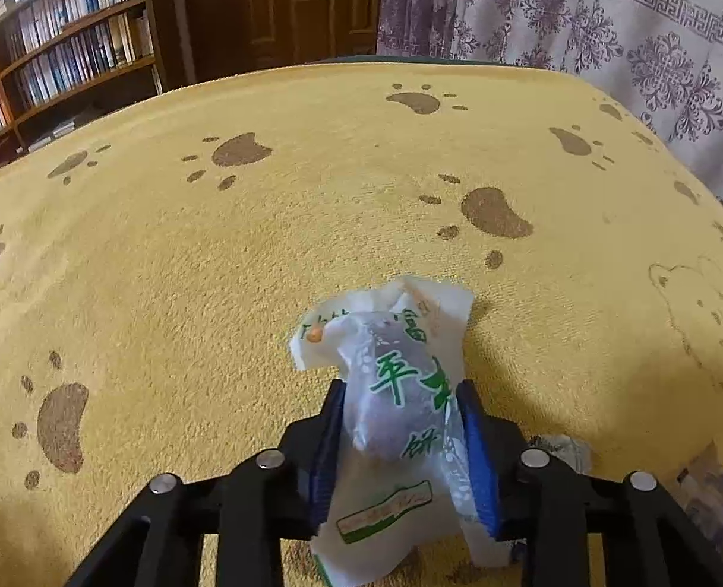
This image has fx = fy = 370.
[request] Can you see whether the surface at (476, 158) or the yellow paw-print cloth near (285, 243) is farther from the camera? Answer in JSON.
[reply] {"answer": "surface at (476, 158)"}
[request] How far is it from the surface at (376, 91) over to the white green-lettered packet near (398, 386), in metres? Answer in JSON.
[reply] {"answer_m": 0.268}
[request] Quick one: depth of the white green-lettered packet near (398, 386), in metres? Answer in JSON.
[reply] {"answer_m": 0.097}
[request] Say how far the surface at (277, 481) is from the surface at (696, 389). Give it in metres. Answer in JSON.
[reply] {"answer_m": 0.199}
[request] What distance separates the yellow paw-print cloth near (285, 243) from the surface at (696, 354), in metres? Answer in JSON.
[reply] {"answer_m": 0.232}
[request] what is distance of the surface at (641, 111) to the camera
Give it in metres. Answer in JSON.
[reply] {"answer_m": 0.414}
